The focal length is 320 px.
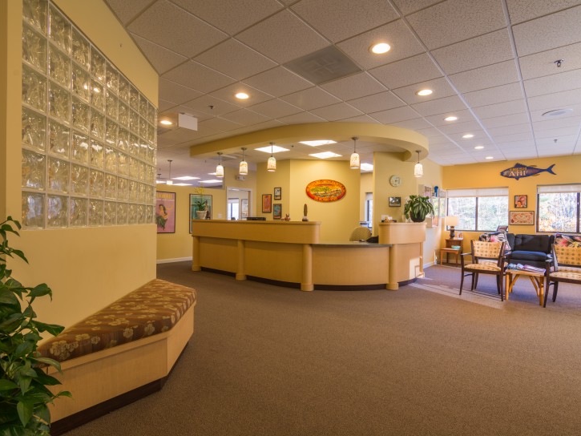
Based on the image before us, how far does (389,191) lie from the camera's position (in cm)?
756

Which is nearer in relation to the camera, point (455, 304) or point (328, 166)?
point (455, 304)

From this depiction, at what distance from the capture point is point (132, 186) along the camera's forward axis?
9.73 ft

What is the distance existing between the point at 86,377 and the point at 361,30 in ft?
11.2

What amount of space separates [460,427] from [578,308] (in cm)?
414

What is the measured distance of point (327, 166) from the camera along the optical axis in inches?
335

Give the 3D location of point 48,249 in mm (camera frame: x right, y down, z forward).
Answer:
(-1439, 188, 1908)

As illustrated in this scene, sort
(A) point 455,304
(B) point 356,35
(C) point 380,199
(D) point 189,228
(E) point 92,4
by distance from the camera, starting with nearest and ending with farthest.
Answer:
(E) point 92,4 → (B) point 356,35 → (A) point 455,304 → (C) point 380,199 → (D) point 189,228

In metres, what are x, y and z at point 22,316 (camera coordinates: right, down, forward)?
(-0.82, 0.30, 0.98)

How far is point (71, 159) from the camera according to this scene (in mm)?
2082

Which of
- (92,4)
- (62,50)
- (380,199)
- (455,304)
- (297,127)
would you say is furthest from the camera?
(380,199)

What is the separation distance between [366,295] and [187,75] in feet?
13.7

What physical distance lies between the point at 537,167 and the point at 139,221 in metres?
9.82

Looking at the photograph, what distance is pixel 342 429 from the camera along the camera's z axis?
76.0 inches

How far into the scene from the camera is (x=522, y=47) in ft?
9.97

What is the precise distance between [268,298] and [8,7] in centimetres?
423

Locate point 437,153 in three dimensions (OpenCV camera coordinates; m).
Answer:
(3.77, -1.65, 8.02)

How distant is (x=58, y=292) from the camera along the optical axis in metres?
1.98

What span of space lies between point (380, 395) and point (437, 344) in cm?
128

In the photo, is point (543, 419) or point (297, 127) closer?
point (543, 419)

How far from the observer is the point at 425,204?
6.93 metres

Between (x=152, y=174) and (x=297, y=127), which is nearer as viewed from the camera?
(x=152, y=174)

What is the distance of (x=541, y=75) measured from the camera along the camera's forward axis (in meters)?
3.62
